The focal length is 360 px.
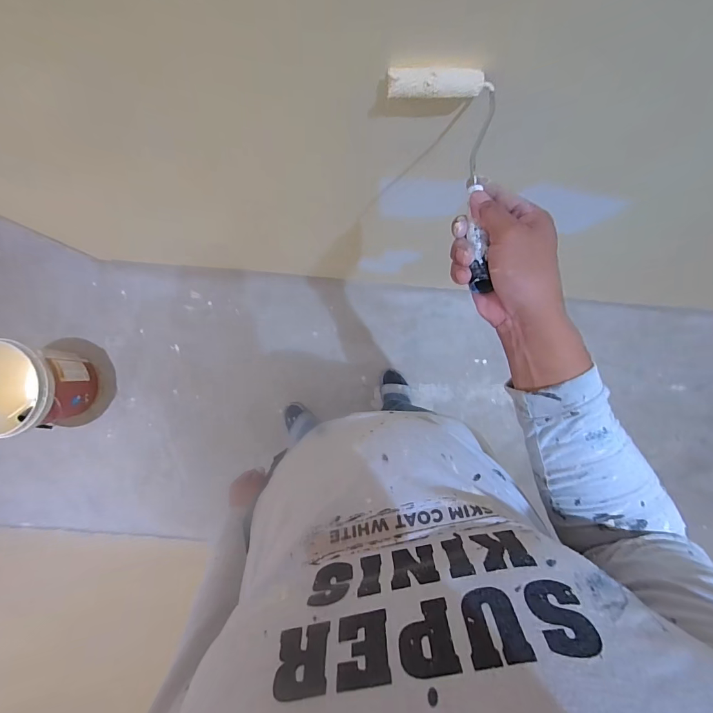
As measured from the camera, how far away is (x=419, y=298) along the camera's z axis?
138.8cm

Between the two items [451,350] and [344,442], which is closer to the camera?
[344,442]

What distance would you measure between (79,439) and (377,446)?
148.4 cm

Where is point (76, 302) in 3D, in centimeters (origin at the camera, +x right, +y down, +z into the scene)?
(-104.4, -20.1, 132.2)

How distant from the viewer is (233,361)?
1432mm

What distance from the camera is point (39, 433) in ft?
4.303

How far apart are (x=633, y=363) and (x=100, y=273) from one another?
2139mm

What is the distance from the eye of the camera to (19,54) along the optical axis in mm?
998

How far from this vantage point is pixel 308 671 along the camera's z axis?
190mm

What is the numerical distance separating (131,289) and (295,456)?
4.318ft

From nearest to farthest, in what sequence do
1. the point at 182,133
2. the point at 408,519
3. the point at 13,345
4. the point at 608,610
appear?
1. the point at 608,610
2. the point at 408,519
3. the point at 13,345
4. the point at 182,133

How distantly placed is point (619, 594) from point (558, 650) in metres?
0.061

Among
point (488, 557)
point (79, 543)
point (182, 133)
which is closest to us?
point (488, 557)

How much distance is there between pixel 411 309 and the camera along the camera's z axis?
4.622 feet

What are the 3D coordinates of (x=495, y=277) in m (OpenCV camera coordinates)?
(0.119, -0.068, 0.312)

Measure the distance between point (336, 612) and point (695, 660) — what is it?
0.180m

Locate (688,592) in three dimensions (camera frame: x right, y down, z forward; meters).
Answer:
(0.220, 0.157, 0.241)

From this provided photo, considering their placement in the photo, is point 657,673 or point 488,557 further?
point 488,557

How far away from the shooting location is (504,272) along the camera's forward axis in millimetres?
303

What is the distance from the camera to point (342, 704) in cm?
17.3

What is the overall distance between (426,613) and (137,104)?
5.539 feet

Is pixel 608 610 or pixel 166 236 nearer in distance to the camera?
pixel 608 610

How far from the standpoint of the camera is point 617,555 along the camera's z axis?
0.301 meters
